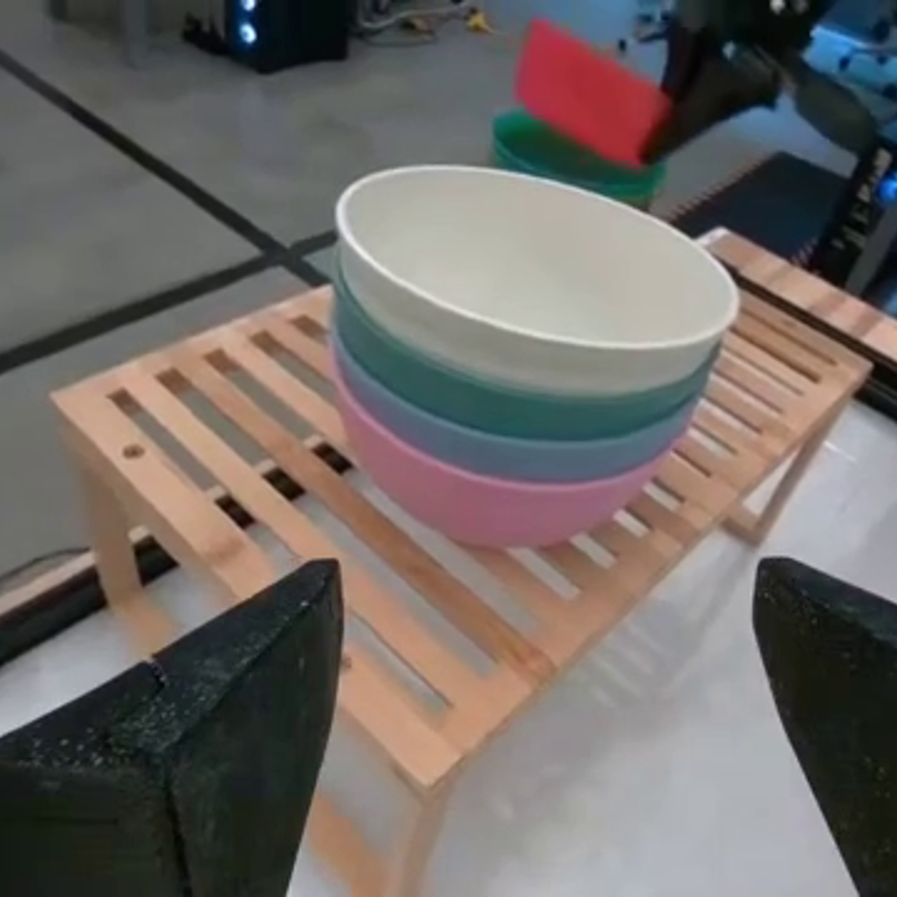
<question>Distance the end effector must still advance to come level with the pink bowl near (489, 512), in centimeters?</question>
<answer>Estimated 17.5 cm.</answer>
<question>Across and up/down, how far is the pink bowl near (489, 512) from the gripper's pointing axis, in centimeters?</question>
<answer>It's 0.7 cm left and 6.4 cm down in the gripper's frame.</answer>
